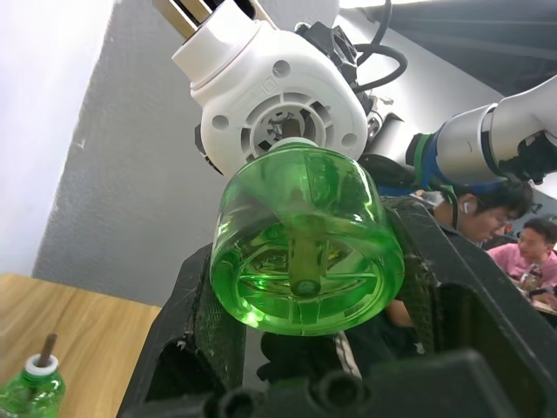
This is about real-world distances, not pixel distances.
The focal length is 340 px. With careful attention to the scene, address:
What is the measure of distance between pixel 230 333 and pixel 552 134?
272 millimetres

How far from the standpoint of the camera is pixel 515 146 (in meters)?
0.257

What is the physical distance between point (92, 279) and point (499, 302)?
71.0cm

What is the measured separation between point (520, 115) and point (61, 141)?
598 millimetres

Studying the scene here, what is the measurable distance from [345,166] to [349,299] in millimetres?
33

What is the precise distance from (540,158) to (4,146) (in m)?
0.567

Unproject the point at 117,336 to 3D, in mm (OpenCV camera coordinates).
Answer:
(-198, 153, 417)

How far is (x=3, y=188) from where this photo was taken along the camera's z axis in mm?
452

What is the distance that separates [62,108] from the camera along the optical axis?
0.507 m

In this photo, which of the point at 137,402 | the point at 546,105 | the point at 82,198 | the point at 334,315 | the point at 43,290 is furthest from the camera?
the point at 82,198

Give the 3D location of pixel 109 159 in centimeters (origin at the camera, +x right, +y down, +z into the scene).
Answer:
(-29.3, -8.9, 58.8)

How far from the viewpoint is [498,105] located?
26.9 cm

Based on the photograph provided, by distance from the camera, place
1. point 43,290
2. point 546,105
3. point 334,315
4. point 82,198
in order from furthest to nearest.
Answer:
point 82,198 > point 43,290 > point 546,105 > point 334,315

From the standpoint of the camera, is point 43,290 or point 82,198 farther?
point 82,198

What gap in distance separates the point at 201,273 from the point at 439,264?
5.3 centimetres

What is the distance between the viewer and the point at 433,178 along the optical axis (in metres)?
0.311

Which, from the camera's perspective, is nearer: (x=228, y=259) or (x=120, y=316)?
(x=228, y=259)

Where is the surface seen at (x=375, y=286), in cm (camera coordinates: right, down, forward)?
(2.3, 1.8, 7.9)

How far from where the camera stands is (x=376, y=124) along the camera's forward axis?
1.056 ft

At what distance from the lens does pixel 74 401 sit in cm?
31.4

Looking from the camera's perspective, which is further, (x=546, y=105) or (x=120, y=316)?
(x=120, y=316)

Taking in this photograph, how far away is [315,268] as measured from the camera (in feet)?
0.252

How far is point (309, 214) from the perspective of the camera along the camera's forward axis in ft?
0.225
